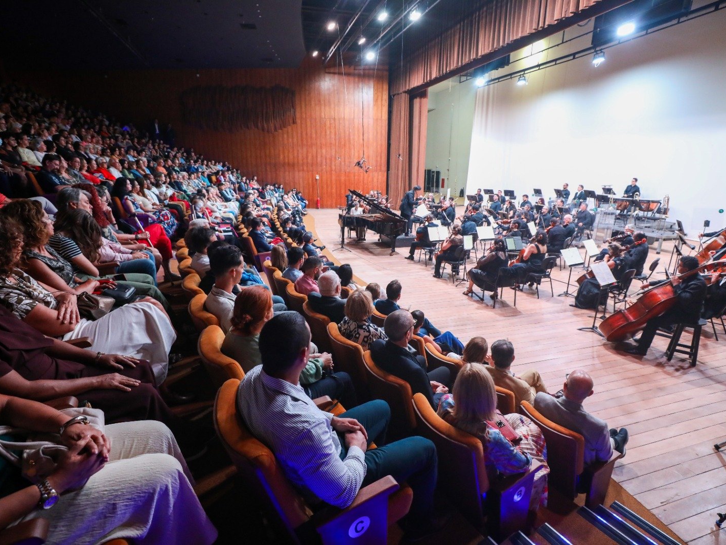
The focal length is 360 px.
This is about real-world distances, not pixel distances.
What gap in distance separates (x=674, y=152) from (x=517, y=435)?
12.3m

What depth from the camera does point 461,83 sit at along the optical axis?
753 inches

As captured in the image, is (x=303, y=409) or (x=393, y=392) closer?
(x=303, y=409)

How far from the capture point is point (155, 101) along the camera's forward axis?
599 inches

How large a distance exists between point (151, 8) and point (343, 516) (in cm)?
1058

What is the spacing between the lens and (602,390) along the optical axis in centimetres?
343

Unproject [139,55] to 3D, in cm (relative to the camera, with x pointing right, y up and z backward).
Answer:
(-760, 737, -1216)

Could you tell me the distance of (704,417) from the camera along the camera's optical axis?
3042 millimetres

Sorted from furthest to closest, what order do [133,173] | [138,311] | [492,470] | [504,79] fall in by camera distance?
[504,79] > [133,173] > [138,311] > [492,470]

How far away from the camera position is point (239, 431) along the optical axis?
1.29 metres

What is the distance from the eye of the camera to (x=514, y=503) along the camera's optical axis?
1.81 metres

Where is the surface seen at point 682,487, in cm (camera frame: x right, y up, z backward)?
(213, -144, -236)

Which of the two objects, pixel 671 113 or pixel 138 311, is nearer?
pixel 138 311

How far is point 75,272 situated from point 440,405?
9.61ft

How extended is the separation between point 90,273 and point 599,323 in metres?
5.83

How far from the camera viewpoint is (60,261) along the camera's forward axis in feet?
8.35

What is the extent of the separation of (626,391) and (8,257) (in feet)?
15.7

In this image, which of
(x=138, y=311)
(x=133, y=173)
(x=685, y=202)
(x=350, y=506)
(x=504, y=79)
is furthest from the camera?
(x=504, y=79)

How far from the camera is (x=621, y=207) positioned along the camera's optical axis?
10354mm

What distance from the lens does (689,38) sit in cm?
949

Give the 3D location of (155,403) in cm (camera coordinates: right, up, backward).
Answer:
(-100, -63, -173)

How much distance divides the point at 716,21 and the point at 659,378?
35.5 feet

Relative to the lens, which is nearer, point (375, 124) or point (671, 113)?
point (671, 113)
